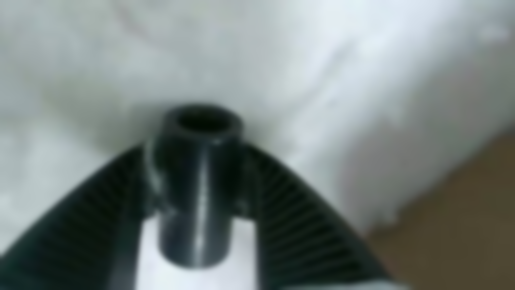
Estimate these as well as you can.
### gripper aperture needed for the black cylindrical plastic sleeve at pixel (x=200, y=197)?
19 mm

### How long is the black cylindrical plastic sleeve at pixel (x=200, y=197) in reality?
I'd say 41 mm.

